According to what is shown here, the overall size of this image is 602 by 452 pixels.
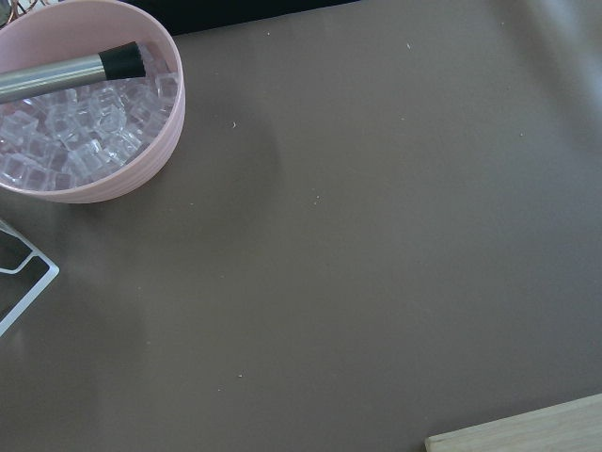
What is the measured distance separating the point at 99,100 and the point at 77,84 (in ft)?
0.070

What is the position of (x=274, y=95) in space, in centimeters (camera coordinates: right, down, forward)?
(-3.0, -14.6, 47.9)

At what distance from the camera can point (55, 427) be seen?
38.1 centimetres

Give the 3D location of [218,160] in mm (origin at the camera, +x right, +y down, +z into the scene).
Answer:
(-86, -71, 457)

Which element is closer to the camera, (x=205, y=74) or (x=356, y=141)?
(x=356, y=141)

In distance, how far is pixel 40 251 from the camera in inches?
16.90

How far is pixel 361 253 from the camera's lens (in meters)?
0.423

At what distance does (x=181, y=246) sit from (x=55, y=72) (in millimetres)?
189

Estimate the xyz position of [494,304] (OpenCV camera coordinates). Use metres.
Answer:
(0.179, 0.070, 0.406)

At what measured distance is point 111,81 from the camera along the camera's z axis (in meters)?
0.405

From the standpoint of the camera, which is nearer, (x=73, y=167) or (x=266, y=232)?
(x=73, y=167)

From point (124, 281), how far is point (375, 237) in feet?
0.807

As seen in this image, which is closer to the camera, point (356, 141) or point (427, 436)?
point (427, 436)

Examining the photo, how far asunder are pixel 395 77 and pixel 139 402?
1.363 feet

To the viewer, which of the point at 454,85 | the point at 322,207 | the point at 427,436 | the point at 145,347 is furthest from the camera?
the point at 454,85

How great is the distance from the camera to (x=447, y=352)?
394 mm

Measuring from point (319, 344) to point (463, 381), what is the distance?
13.1 cm

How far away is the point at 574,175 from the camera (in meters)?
0.443

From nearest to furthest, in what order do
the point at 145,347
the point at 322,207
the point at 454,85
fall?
the point at 145,347 < the point at 322,207 < the point at 454,85

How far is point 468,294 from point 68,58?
425 mm

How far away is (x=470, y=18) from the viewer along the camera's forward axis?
1.658 feet

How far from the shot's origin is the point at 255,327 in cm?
40.4

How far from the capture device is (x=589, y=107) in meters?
0.467
